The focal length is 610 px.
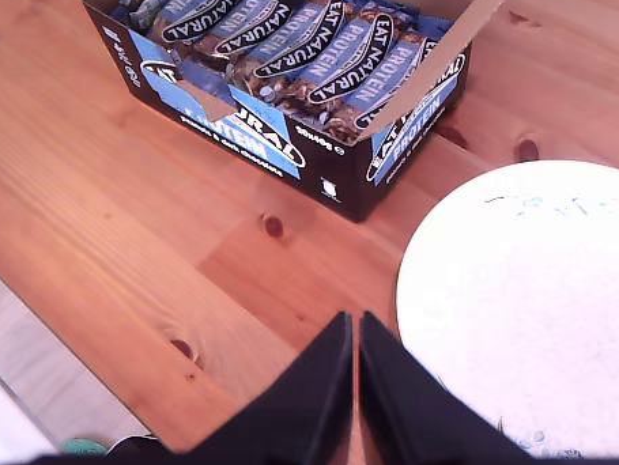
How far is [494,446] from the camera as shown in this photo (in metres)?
0.079

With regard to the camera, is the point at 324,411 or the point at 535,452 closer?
the point at 324,411

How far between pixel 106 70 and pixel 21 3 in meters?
0.139

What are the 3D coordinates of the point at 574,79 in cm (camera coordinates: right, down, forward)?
(20.1, -11.6, 45.2)

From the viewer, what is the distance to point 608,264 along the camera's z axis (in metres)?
0.365

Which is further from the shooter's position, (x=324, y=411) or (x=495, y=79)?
(x=495, y=79)

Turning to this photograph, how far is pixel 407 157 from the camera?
1.362 ft

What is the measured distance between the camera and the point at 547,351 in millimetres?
347

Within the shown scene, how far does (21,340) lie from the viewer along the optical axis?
41.0 cm

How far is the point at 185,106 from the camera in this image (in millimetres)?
440

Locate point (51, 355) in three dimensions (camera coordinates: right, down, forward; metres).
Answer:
(-0.161, 0.077, 0.402)

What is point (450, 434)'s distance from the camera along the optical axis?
83mm

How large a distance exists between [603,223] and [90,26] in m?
0.456

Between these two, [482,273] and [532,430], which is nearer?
[532,430]

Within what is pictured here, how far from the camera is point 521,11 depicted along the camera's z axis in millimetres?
494

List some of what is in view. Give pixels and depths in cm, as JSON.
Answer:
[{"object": "box", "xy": [283, 131], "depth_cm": 36.9}, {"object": "plate", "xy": [580, 307], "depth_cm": 35.6}]

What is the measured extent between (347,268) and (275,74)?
0.456 ft

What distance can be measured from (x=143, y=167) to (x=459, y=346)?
264 mm
